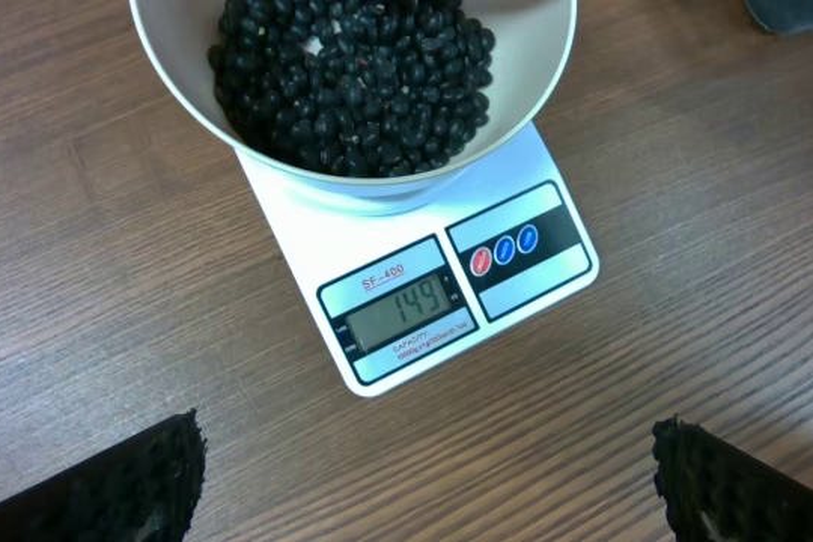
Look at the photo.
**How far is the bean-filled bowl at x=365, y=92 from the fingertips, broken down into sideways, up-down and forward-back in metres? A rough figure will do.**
Left: 0.04 meters, up: 0.05 meters and forward: 0.18 meters.

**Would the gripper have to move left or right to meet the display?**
Left.

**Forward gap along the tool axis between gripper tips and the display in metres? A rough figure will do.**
0.15 meters.

